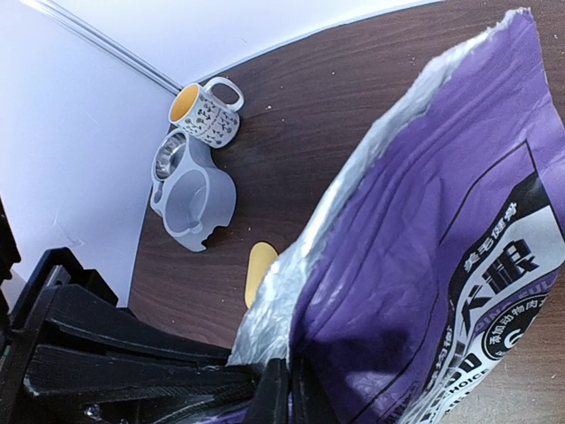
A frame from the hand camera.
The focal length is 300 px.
Question: Does the spot at column 188, row 276 fall at a range of less than 100cm from the camera? Return a boolean.
Answer: true

Question: What depth does the camera see the spot at column 301, row 144 at? [cm]
Answer: approx. 47.6cm

Question: How far back from the lens is the spot at column 241, row 312? [cm]
Answer: approx. 44.2cm

Question: What distance is the spot at column 234, row 156 from the camera at? [cm]
Answer: approx. 56.0cm

Question: What's the camera's distance to the spot at column 102, row 132? [cm]
Answer: approx. 65.4cm

Question: distance camera the spot at column 199, row 66
[cm]
Answer: approx. 73.6cm

Question: Find the depth of the spot at column 163, row 48. [cm]
Answer: approx. 66.9cm

